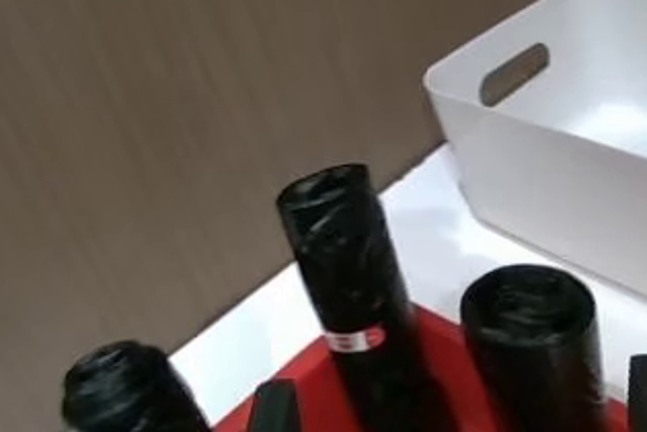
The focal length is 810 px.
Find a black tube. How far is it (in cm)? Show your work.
Location: (530, 315)
Endpoints: (495, 425), (602, 411)
Span in pixels = √((602 - 495)² + (425 - 411)²) = 108 px
Real span ≈ 3.9 cm
Distance from the camera = focal length × real span / span in pixels = 810 × 3.9 / 108 = 29.2 cm
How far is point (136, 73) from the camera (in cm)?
49.2
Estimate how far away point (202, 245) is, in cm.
55.1
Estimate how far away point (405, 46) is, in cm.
65.1
